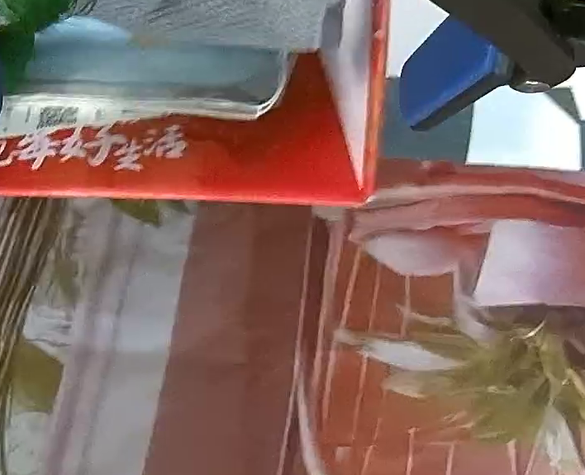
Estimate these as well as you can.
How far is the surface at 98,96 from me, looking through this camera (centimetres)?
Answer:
approximately 32.3 centimeters
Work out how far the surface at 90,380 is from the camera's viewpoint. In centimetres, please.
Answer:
approximately 52.3 centimeters
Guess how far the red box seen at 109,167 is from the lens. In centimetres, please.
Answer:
approximately 30.3 centimeters
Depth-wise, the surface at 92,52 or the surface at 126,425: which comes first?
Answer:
the surface at 92,52
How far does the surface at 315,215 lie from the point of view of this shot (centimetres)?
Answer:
approximately 60.7 centimeters
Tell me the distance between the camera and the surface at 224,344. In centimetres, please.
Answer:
approximately 53.9 centimeters
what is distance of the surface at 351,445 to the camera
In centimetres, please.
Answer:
approximately 48.4 centimeters
